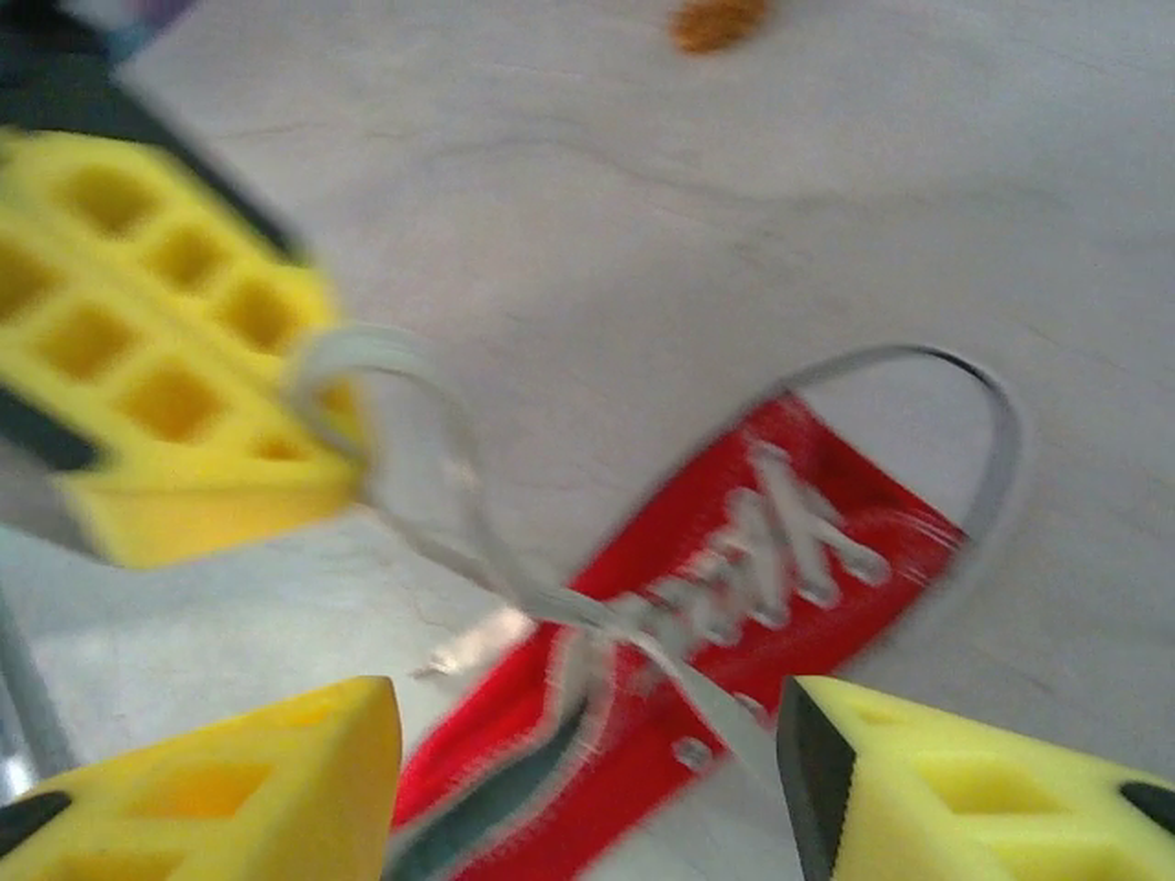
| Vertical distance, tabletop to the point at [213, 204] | 193 millimeters |
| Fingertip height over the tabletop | 165 millimeters |
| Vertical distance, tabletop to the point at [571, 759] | 57 millimeters |
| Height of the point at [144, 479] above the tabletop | 192 millimeters |
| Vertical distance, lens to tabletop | 261 millimeters |
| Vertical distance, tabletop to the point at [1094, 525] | 0 millimeters |
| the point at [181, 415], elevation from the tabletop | 186 millimeters |
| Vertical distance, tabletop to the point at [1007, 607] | 0 millimeters |
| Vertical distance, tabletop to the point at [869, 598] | 37 millimeters |
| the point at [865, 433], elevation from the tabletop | 42 millimeters |
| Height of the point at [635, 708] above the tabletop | 62 millimeters |
